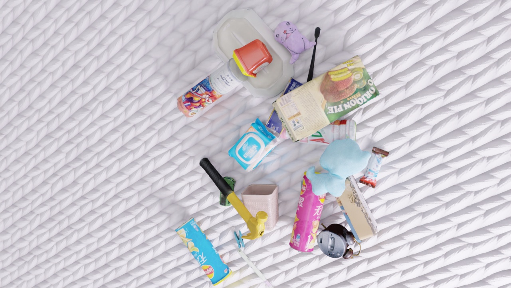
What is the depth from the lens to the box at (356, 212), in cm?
95.9
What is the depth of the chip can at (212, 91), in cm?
101.6
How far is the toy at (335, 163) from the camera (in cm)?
90.8
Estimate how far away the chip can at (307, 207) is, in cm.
99.9
